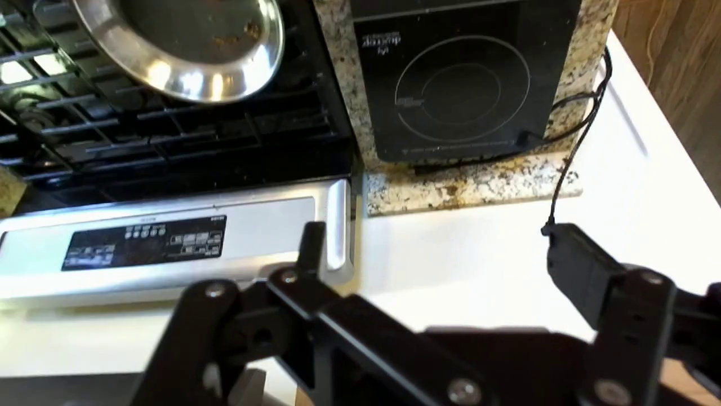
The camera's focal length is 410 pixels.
Input: Is pixel <204, 87> nearer the camera than pixel <116, 260>, or is it the reverse?
Output: Pretty sure it's pixel <204, 87>.
Input: which is nearer, pixel <657, 322> or pixel <495, 59>
Output: It looks like pixel <657, 322> is nearer.
Input: Who's farther from the camera here, pixel <197, 353> or pixel <133, 157>?
Output: It would be pixel <133, 157>.
Input: Between pixel <171, 357> and pixel <116, 260>, how far is it, in inches?
Output: roughly 30.2 inches
Input: Give me the range from the camera to pixel <171, 357>. (Unit: inches)
Output: Pixel <171, 357> sits about 3.4 inches away.
